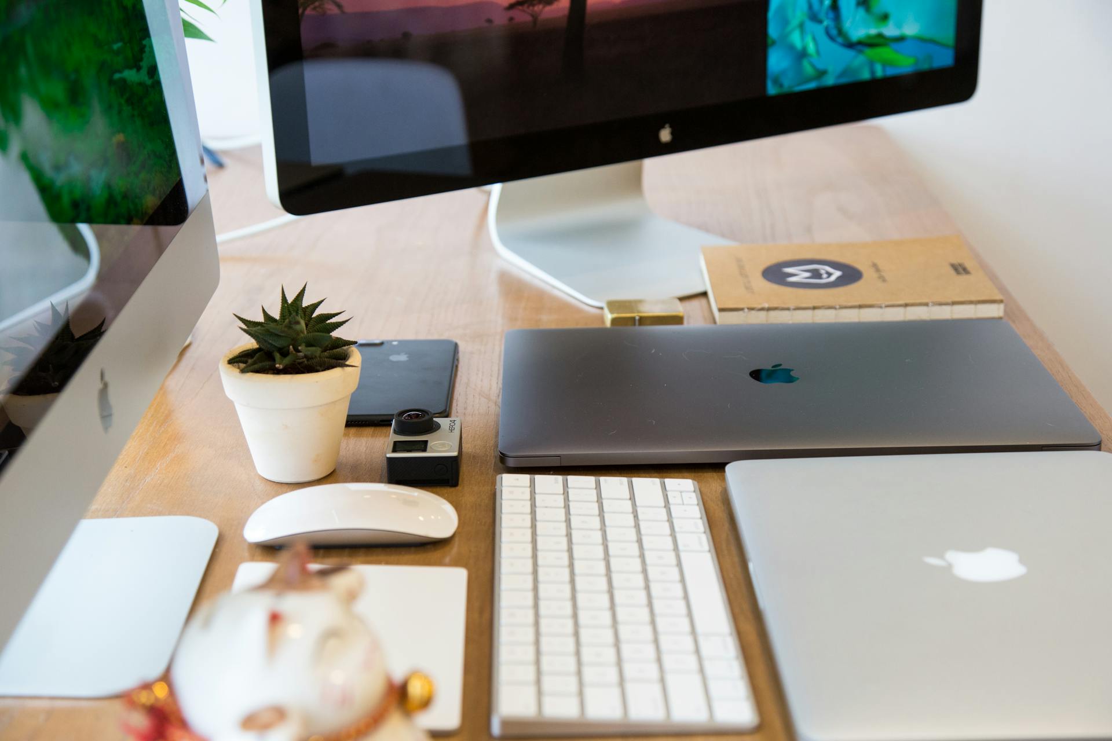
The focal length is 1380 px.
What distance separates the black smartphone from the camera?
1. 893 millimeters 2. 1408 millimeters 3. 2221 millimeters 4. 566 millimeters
1.
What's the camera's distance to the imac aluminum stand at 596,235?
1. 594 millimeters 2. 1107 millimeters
2.
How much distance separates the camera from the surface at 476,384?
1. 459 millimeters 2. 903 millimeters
2.
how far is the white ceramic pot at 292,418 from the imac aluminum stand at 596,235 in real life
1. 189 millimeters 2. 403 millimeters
2.
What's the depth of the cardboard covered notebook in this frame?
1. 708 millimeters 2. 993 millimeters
2.
